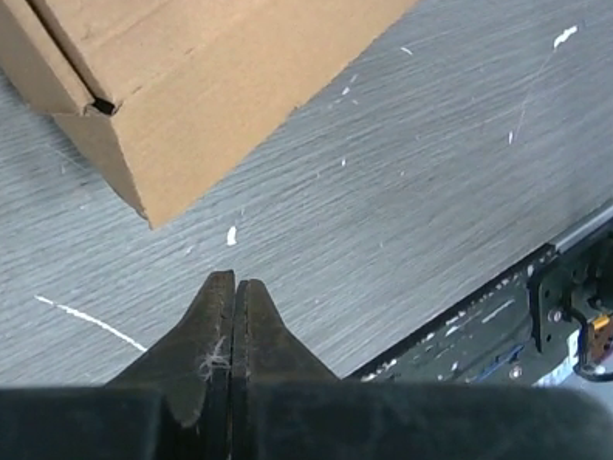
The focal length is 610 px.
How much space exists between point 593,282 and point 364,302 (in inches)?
10.05

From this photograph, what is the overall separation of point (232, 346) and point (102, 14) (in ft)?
0.375

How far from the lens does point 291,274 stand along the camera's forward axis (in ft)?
1.071

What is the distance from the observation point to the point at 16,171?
223 mm

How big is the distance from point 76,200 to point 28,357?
6.8 cm

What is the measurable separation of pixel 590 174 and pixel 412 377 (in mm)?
240

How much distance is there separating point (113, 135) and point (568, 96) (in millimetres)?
397

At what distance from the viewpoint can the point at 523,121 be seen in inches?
17.42

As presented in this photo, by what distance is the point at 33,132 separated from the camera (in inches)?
8.82

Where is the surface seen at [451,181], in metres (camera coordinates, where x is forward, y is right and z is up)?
(0.402, 0.092, 0.031)

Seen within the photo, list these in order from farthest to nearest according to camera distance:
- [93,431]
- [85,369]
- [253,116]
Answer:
[85,369], [253,116], [93,431]

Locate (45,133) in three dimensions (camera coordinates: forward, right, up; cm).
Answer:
(22.7, -10.2, 3.8)

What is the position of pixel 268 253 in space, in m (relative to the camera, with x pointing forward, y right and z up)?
(0.314, -0.020, -0.012)

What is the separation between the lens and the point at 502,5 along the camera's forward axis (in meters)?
0.401

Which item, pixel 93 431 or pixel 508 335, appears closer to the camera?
pixel 93 431

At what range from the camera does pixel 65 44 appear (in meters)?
0.164

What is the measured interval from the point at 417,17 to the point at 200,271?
19.2 cm

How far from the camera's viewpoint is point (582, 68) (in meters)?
0.481

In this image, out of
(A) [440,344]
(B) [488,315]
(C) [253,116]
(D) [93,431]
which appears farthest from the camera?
(B) [488,315]

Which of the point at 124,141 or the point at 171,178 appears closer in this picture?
the point at 124,141

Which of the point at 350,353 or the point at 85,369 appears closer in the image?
the point at 85,369

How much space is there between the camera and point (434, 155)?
385 mm

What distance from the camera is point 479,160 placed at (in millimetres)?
416
